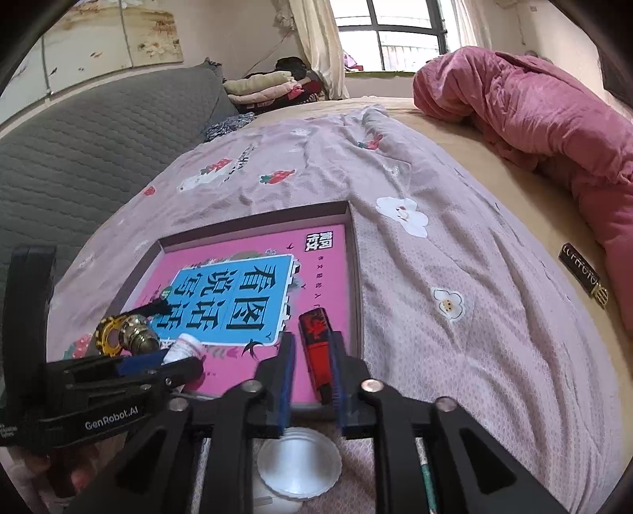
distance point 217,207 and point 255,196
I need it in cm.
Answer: approximately 8 centimetres
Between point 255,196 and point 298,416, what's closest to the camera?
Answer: point 298,416
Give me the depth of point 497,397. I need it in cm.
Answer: approximately 12 centimetres
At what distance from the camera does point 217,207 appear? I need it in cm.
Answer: approximately 41 centimetres
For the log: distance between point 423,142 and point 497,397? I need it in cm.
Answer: approximately 56 centimetres
